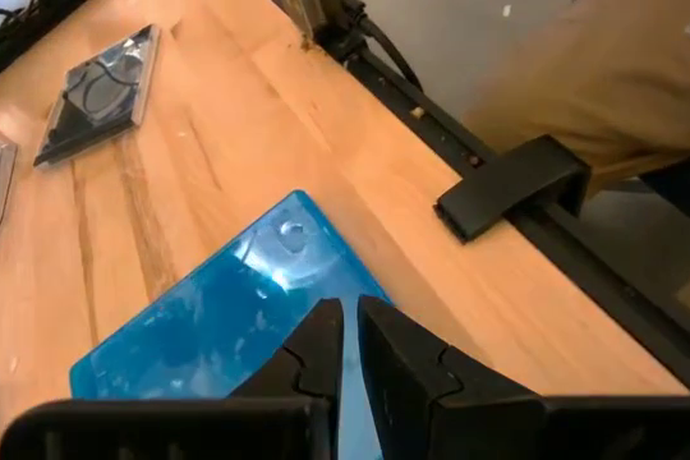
With respect to the gripper, is the blue case near (205, 336) located on the left or on the right?
=> Left
how far forward along the approach axis is the blue case near (205, 336) relative to the finger tips
=> Around 8.3 cm
